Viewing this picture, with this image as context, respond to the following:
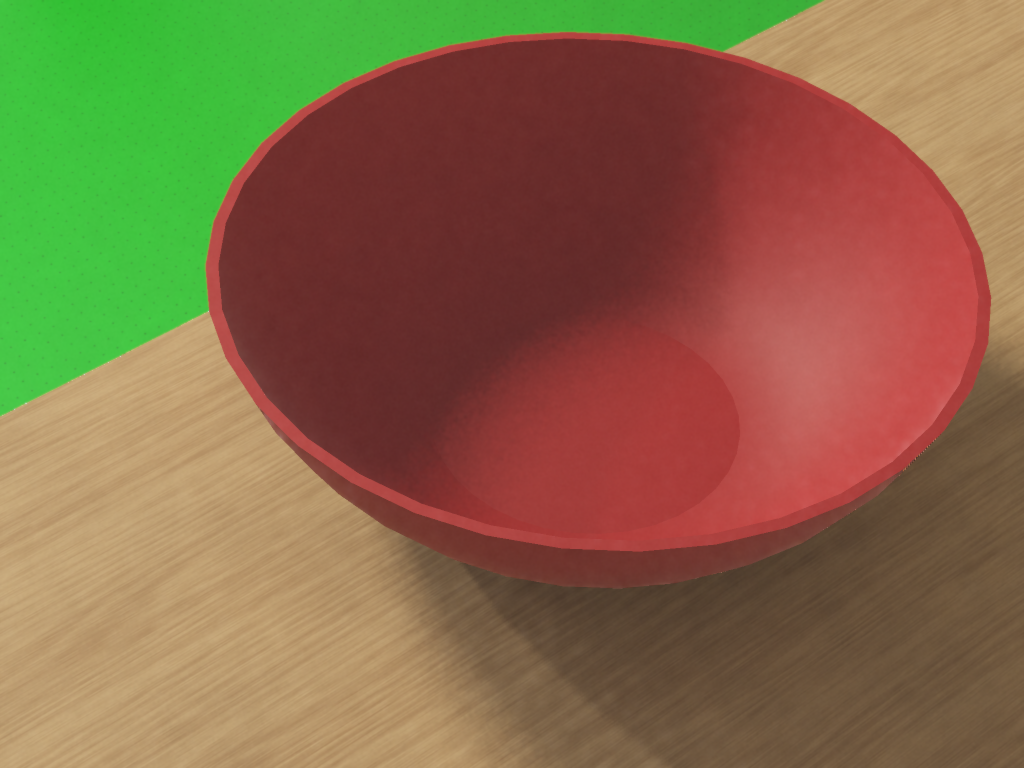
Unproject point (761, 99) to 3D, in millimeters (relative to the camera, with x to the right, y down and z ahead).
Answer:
(65, -74, 587)

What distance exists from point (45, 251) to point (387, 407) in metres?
1.234

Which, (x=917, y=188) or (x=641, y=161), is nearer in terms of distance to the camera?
(x=917, y=188)

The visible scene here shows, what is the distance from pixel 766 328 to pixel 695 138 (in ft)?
0.182

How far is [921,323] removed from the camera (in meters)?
0.546

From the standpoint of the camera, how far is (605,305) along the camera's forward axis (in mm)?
596

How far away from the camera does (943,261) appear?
545mm

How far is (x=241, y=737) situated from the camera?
0.496 m

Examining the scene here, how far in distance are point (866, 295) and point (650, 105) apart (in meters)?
0.080

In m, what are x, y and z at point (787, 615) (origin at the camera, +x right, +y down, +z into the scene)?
(0.065, 0.054, 0.527)

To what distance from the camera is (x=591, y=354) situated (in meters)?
0.583

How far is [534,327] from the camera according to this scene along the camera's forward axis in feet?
1.935

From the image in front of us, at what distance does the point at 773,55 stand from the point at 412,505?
0.272m

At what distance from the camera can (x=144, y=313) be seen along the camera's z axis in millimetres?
1699

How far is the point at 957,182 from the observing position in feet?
2.121

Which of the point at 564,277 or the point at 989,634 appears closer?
the point at 989,634

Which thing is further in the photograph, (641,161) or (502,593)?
(641,161)
